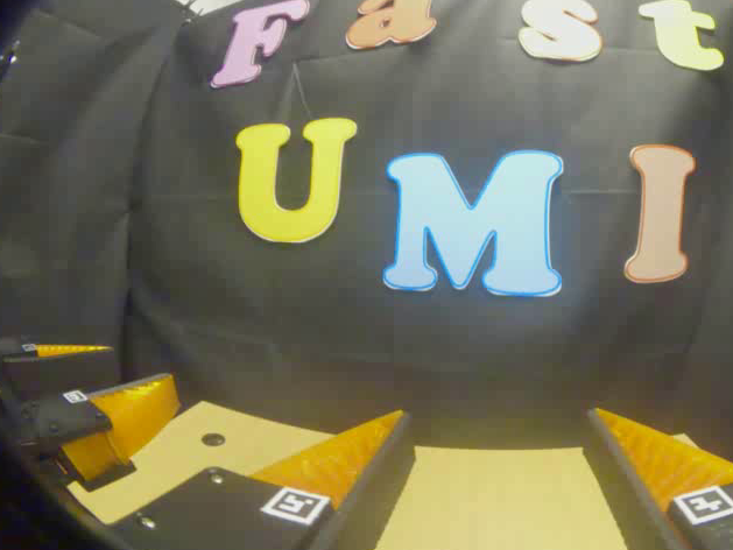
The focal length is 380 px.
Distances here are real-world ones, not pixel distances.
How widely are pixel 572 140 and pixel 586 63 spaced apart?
0.228 m

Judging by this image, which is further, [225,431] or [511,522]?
[225,431]

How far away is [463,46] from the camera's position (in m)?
0.671

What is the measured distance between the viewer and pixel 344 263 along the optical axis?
30.96 inches

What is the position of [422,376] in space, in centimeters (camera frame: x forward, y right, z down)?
(75.4, 10.6, 24.2)

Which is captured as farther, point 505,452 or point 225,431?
point 225,431

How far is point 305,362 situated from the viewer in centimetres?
83.7

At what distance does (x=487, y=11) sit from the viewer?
0.645 meters

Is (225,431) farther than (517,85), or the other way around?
(225,431)

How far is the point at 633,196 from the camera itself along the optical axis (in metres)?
0.573

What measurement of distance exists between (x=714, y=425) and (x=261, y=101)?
1.401m

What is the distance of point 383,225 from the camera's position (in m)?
0.752

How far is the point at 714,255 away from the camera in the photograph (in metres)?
0.507

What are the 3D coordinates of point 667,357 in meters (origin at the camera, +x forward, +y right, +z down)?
(0.573, 0.601, 0.216)

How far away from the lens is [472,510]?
463mm

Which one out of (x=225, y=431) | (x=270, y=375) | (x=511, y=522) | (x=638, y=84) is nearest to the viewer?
(x=511, y=522)

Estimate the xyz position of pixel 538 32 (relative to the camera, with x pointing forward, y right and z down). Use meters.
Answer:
(0.615, 0.333, -0.635)

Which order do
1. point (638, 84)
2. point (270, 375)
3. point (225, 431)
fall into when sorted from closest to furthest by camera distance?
1. point (638, 84)
2. point (225, 431)
3. point (270, 375)

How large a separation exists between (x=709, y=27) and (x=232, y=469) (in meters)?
1.575

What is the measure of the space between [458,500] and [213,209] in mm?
863

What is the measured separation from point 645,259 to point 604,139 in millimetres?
294

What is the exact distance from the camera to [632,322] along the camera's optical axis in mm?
596

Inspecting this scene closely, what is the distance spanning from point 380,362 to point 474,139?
0.560 metres
